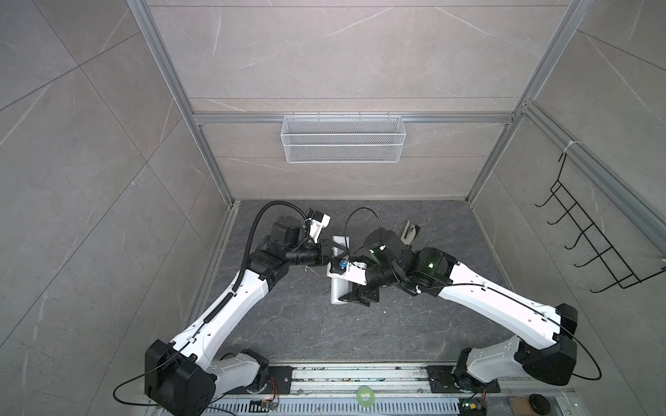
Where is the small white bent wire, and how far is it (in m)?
(305, 269), 0.988 m
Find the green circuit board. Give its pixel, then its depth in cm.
(466, 407), 72.3 cm
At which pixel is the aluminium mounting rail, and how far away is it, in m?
(329, 382), 0.760 m
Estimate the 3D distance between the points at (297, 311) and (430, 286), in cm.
56.0
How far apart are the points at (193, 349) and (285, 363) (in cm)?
46.7
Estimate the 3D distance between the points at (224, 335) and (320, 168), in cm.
81.8
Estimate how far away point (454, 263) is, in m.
0.474
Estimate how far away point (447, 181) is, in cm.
119.8
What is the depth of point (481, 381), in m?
0.619
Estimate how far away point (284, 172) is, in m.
1.145
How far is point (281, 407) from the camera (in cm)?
71.4
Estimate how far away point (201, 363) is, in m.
0.403
